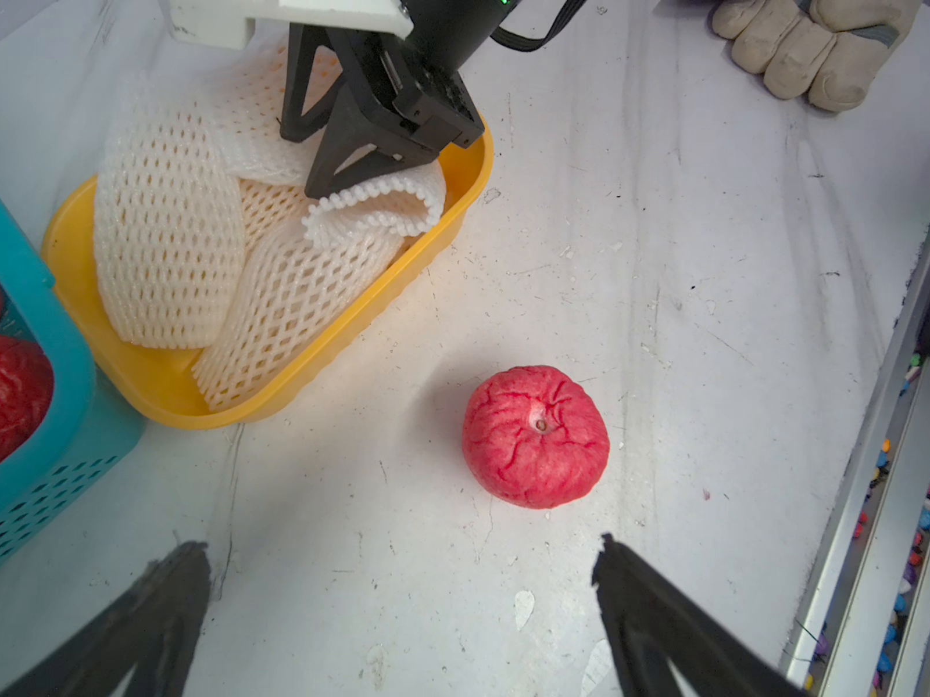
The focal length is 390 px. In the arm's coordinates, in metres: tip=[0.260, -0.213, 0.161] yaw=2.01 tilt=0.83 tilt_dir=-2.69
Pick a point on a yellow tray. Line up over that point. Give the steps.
Yellow tray: at (151, 373)
Spot straight below the gripper: (412, 529)
Error right in the image ≈ -0.138 m
Error up in the image ≈ 0.074 m
Image right, in the arm's axes = (cos(yaw), sin(yaw)) = (cos(2.01), sin(2.01)) = (-0.425, 0.905)
Image up, in the arm's axes = (-sin(yaw), cos(yaw)) = (-0.905, -0.425)
Move = error right × image right + error up × image up = -0.138 × (-0.425, 0.905) + 0.074 × (-0.905, -0.425) = (-0.008, -0.156) m
Target = tip + move = (0.260, -0.213) + (-0.008, -0.156) = (0.252, -0.369) m
Distance to move = √((-0.008)² + (-0.156)²) = 0.156 m
Lined up to begin with (within 0.02 m)? 0.156 ≥ 0.02, so no
